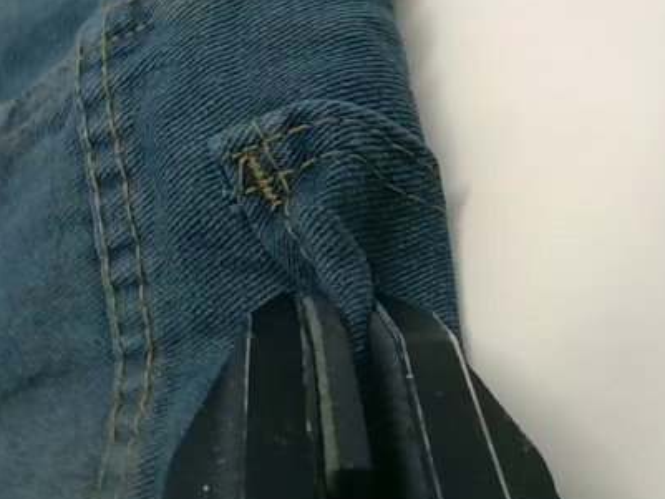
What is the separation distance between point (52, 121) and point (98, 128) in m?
0.02

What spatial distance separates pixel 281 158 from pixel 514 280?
4.2 cm

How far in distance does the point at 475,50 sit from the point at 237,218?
0.06 metres

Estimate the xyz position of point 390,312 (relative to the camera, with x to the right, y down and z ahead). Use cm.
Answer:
(0.7, 0.8, 8.3)

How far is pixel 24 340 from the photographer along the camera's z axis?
122mm

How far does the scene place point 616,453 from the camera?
0.286 ft

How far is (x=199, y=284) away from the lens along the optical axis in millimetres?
106

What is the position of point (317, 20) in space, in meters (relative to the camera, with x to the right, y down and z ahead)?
(-0.003, -0.040, 0.116)

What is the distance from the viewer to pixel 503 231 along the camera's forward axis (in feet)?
0.36

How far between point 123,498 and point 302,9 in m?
0.09

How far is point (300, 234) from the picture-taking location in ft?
0.31

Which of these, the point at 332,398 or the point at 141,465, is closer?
the point at 332,398

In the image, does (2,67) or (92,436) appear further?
(2,67)

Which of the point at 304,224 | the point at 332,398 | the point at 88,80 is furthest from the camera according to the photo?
the point at 88,80

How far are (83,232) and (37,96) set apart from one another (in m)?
0.05

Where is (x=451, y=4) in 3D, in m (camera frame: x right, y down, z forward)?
(0.025, -0.051, 0.139)

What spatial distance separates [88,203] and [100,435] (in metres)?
0.05

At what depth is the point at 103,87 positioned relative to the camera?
0.13 m

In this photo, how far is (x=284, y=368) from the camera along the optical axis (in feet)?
0.23

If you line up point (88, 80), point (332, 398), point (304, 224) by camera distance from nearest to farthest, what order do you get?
point (332, 398), point (304, 224), point (88, 80)

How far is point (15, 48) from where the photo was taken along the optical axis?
18.4cm

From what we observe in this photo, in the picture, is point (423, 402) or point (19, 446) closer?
point (423, 402)

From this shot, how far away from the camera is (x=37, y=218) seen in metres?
0.13
